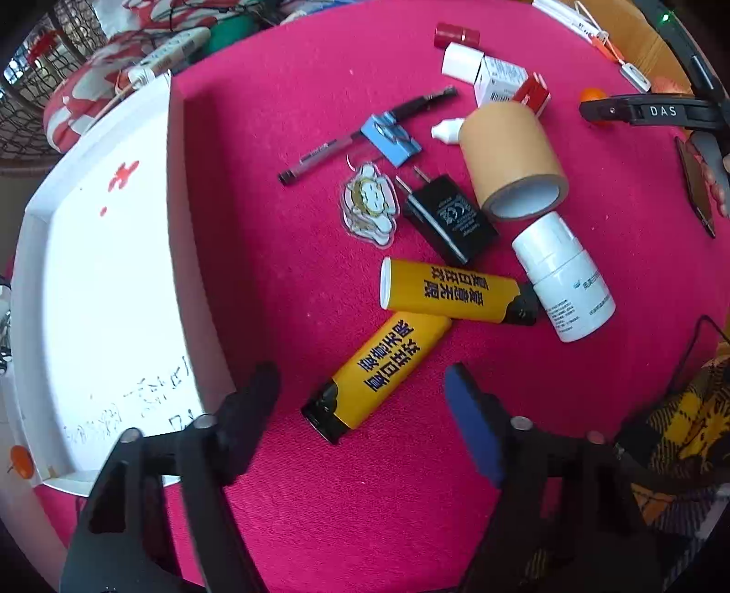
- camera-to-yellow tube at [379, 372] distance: 11.7 cm.
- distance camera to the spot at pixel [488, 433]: 7.0 cm.
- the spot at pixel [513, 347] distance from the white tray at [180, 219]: 18.9 cm.
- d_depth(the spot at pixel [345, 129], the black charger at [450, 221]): 3.6 cm.
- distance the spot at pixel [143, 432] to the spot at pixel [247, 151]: 19.4 cm.
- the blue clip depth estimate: 13.8 cm.
